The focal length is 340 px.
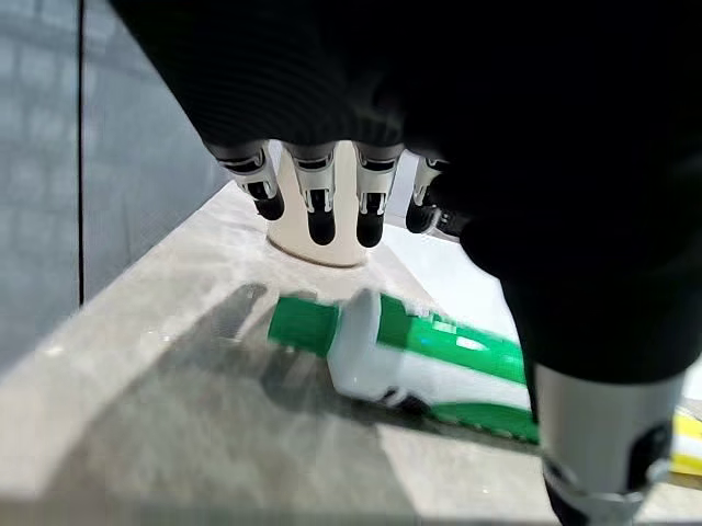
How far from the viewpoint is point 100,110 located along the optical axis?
45.6 cm

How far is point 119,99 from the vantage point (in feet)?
1.491

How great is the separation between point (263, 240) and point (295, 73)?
0.269 m

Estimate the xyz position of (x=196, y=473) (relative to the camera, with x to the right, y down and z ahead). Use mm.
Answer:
(-55, 65, 118)

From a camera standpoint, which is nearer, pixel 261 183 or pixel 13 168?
pixel 261 183

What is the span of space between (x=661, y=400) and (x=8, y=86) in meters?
0.678

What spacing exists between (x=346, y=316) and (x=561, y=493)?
0.102 metres

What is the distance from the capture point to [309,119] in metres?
0.079

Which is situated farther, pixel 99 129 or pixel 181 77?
pixel 99 129

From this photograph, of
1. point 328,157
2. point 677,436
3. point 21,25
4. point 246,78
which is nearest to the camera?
point 246,78

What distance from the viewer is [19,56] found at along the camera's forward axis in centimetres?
41.8

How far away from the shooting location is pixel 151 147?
48.6cm

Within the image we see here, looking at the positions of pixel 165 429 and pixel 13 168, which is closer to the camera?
pixel 165 429

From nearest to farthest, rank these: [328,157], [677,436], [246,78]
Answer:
[246,78] → [328,157] → [677,436]

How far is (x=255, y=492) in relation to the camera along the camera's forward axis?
0.119 meters

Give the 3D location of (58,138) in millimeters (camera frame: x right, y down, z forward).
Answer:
(-404, -196, 462)

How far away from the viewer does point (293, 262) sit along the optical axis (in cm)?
31.8

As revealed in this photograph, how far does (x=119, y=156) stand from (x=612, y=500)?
1.997 feet

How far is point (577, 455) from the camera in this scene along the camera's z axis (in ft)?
0.247

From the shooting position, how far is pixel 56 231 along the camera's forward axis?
51.1 centimetres

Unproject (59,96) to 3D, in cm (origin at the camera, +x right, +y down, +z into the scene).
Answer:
(-38.8, -24.3, 44.3)

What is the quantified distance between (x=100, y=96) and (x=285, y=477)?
550mm

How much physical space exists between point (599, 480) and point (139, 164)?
59.3 centimetres
